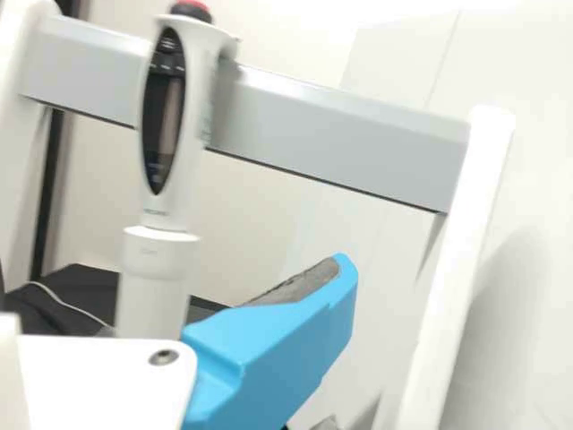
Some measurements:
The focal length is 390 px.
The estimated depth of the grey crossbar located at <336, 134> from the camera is 210 mm.
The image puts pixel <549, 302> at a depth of 230 mm.
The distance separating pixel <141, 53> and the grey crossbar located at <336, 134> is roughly 119 mm.
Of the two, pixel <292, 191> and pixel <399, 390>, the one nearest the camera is pixel <399, 390>.
